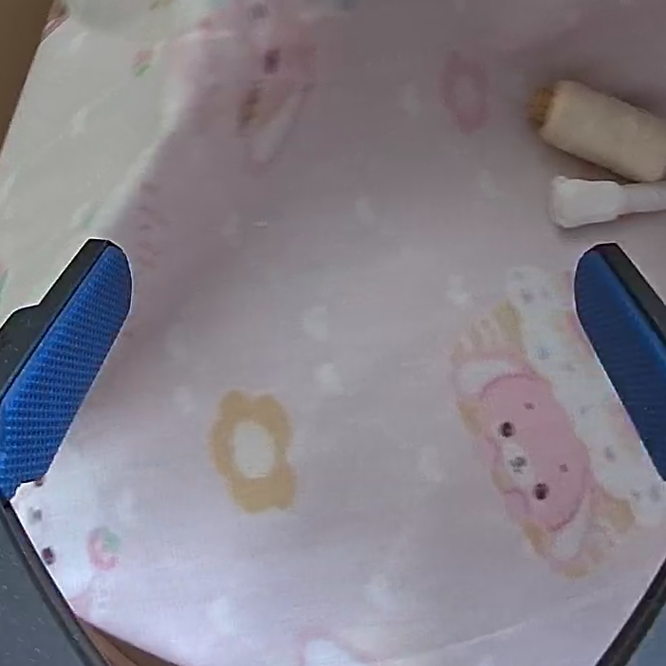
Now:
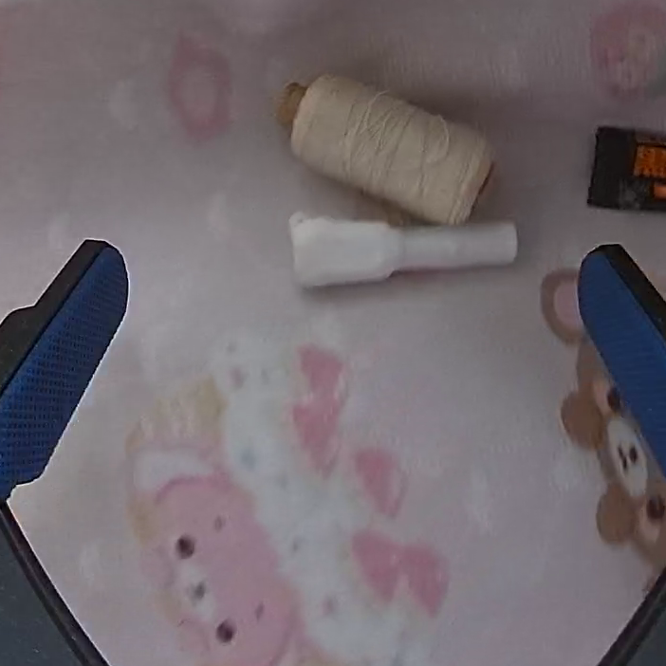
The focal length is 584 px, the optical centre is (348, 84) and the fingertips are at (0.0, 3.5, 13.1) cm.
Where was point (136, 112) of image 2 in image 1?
[420, 108]
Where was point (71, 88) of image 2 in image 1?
[369, 88]
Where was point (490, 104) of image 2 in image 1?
[663, 100]
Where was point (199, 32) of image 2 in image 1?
[464, 47]
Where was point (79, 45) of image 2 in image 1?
[373, 54]
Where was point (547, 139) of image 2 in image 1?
out of view
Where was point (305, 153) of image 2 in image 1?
[552, 136]
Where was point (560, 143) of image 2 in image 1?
out of view
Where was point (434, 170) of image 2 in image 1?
[645, 145]
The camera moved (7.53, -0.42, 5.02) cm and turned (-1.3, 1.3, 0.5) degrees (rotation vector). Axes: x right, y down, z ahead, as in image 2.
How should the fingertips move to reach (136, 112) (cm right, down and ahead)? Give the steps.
In image 1: (420, 108)
Lens distortion: small
Corrected for the turn = (420, 108) rotated by (1.3, -1.3, -0.5) degrees = (407, 94)
Disparity in x = 407 - 136 = 271 px
Pixels from centre = 407 - 348 = 59 px
Depth = (focal length * move right - pixels from centre * move ahead) / disparity = (584 * 7.53 - 59 * 5.02) / 271 = (4397.52 - 296.18) / 271 = 4101.34 / 271 = 15.1 cm
Right of the camera ≈ -5.8 cm
Down from the camera ≈ 0.8 cm
Offset = (right, down, depth) - fingertips = (-5.8, 0.8, 15.1) - (0.0, 3.5, 13.1) = (-5.8, -2.7, 2.0) cm
Between the fingers? no
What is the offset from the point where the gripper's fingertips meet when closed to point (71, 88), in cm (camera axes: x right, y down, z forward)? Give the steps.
In image 1: (369, 88)
Lens distortion: too large to triangulate
Depth ≈ 14.1 cm
Right of the camera ≈ -7.3 cm
Down from the camera ≈ 0.1 cm
Offset = (right, down, depth) - fingertips = (-7.3, 0.1, 14.1) - (0.0, 3.5, 13.1) = (-7.3, -3.4, 1.0) cm
Between the fingers? no
